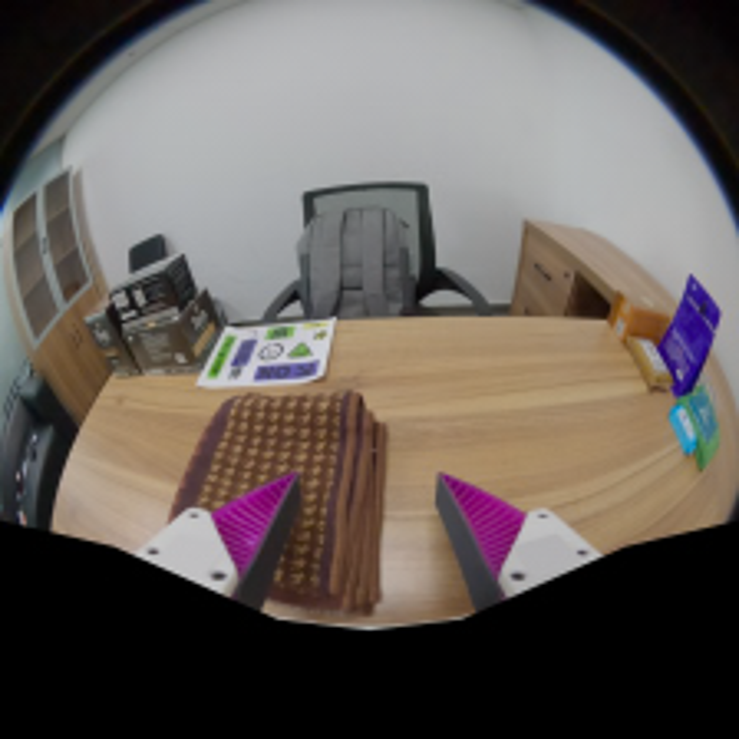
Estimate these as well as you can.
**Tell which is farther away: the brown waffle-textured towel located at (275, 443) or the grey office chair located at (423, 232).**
The grey office chair

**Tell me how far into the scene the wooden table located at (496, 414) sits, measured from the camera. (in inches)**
11.4 inches

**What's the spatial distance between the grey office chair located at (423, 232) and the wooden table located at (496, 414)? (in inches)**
28.4 inches

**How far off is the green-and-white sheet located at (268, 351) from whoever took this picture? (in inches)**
15.8 inches

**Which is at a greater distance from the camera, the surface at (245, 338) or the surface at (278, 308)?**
The surface at (278, 308)

